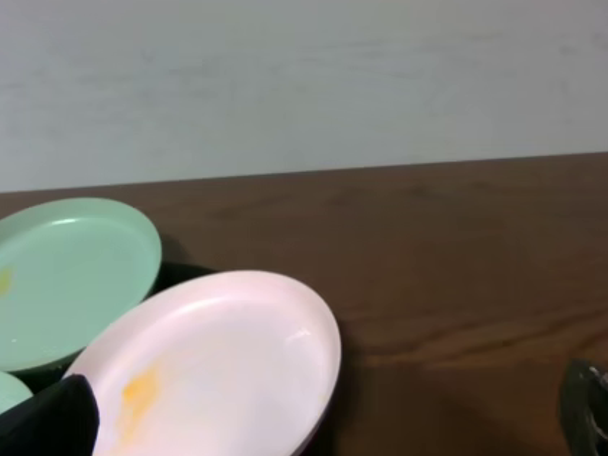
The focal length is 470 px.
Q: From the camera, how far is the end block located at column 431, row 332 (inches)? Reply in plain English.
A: This photo doesn't show any end block.
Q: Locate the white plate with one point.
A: column 210, row 381
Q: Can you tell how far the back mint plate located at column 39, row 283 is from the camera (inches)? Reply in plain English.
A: I'd estimate 15.7 inches.
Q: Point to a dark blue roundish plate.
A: I can't find the dark blue roundish plate in this picture.
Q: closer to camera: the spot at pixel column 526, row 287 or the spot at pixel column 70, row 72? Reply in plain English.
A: Going with the spot at pixel column 526, row 287.
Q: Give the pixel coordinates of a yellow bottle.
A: I can't find the yellow bottle in this picture.
